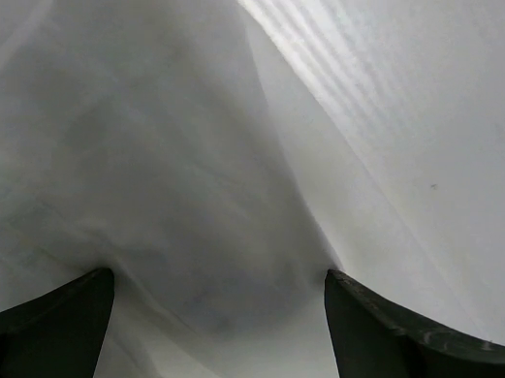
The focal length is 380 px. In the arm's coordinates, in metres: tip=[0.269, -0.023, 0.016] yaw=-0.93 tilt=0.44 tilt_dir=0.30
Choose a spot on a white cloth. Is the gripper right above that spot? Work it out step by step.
White cloth: at (208, 148)
Where the gripper would land: (214, 270)
Gap right in the picture ≈ 0.000 m
Gap up in the picture ≈ 0.050 m
Picture right, in the arm's axes = (cos(yaw), sin(yaw)) = (cos(-0.93), sin(-0.93)) = (0.598, -0.802)
Picture up, in the arm's axes = (-sin(yaw), cos(yaw)) = (0.802, 0.598)
Move = gap right × picture right + gap up × picture up = 0.000 × (0.598, -0.802) + 0.050 × (0.802, 0.598) = (0.040, 0.030) m
Target = tip + move = (0.269, -0.023) + (0.040, 0.030) = (0.309, 0.007) m
Distance to move = √(0.040² + 0.030²) = 0.050 m
Lined up (within 0.02 m)? 0.050 ≥ 0.02, so no
